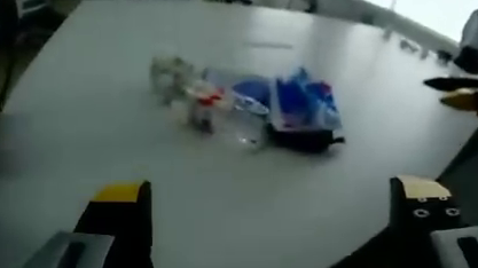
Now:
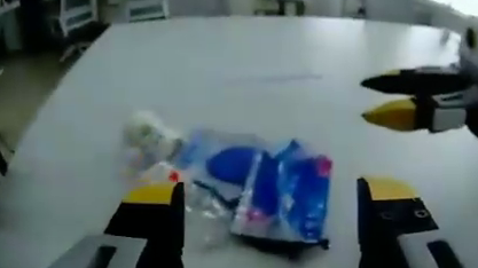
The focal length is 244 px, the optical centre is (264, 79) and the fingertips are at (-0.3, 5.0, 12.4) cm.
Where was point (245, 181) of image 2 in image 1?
[269, 99]
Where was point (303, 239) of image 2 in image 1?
[331, 130]
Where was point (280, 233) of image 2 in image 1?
[314, 126]
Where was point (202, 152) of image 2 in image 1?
[222, 84]
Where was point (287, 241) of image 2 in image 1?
[322, 130]
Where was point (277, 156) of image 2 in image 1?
[290, 80]
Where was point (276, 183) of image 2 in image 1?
[300, 92]
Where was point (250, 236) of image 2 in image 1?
[289, 131]
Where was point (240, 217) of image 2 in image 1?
[275, 119]
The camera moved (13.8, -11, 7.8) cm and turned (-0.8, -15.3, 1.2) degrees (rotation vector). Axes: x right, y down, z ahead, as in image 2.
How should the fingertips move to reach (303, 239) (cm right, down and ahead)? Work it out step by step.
In image 1: (331, 130)
Lens distortion: too large to triangulate
Estimated depth ~ 21.6 cm
Right of the camera ~ 4.1 cm
Down from the camera ~ 17.0 cm
From the fingertips = (right, down, depth) - fingertips = (4.1, 17.0, 21.6) - (-0.3, 5.0, 12.4) = (4.4, 12.0, 9.2) cm
Would closing now pinch that exact spot? no
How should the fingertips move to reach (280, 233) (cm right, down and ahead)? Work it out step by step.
In image 1: (314, 126)
Lens distortion: too large to triangulate
Estimated depth ~ 22.5 cm
Right of the camera ~ 1.8 cm
Down from the camera ~ 16.6 cm
From the fingertips = (right, down, depth) - fingertips = (1.8, 16.6, 22.5) - (-0.3, 5.0, 12.4) = (2.1, 11.6, 10.1) cm
Would closing now pinch that exact spot? no
